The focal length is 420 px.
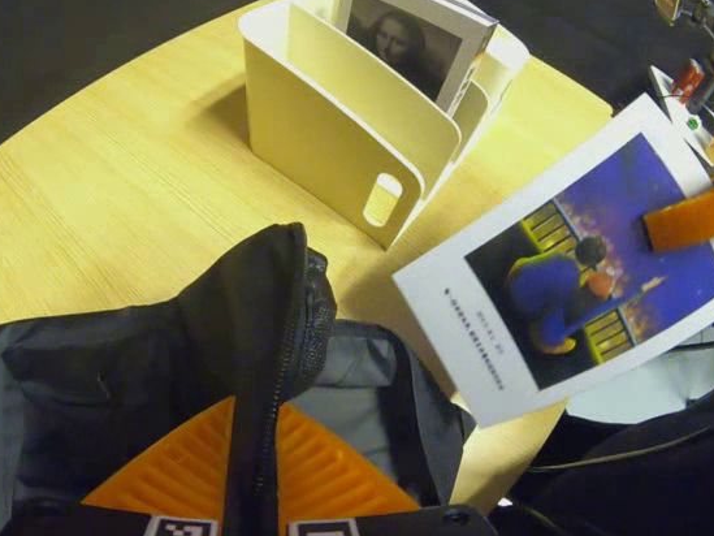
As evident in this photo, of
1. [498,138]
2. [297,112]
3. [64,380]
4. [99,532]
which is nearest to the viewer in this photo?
[99,532]

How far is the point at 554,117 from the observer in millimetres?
658

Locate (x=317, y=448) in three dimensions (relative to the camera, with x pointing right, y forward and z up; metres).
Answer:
(-0.008, 0.112, -0.060)

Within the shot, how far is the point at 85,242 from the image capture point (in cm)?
37.8

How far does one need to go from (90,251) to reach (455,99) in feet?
1.43

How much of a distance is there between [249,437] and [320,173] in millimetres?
356

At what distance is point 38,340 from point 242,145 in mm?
345

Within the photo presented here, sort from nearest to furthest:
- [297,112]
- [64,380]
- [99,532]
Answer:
[99,532] → [64,380] → [297,112]

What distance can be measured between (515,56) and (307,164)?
1.084ft

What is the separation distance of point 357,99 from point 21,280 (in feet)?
1.42

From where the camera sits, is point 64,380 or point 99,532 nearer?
point 99,532

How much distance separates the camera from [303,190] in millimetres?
470

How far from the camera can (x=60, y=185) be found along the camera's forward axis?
39.3 centimetres

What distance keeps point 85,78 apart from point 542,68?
85.6cm

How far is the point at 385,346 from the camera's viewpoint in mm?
365

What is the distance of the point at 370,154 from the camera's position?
352 mm

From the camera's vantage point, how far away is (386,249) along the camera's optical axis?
46.2 centimetres

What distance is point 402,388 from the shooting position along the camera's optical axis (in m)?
0.36

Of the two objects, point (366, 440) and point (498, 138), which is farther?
point (498, 138)

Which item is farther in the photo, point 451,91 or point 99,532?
point 451,91

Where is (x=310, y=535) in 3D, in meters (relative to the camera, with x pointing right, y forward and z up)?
(-0.005, 0.069, -0.062)

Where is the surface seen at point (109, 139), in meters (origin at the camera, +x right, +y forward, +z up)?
(-0.304, 0.433, 0.186)

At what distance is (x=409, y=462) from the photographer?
0.34 m
